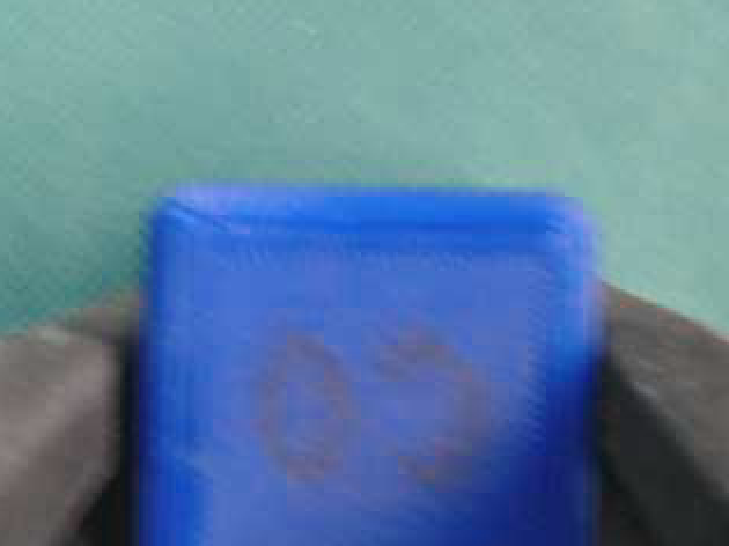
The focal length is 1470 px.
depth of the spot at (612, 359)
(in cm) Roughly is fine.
roughly 13cm
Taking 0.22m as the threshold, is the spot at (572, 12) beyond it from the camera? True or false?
false
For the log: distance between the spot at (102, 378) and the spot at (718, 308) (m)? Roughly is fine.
roughly 0.07m
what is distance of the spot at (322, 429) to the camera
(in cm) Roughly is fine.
roughly 13cm
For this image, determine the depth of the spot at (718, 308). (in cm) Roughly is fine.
roughly 17cm
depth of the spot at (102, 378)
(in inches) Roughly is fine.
roughly 5in
